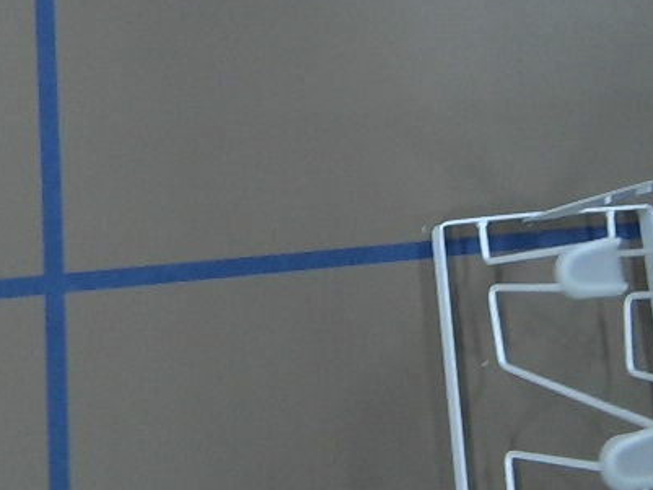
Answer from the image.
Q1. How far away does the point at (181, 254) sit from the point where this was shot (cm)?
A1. 41.4 centimeters

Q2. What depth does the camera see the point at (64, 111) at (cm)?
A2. 41.0 centimeters

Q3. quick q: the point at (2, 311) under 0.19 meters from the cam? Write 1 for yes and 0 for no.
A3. 0

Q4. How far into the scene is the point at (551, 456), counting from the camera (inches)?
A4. 17.0 inches

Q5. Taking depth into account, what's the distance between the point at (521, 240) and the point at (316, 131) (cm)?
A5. 13.6 centimeters

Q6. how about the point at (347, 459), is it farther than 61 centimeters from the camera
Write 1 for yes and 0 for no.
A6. 0

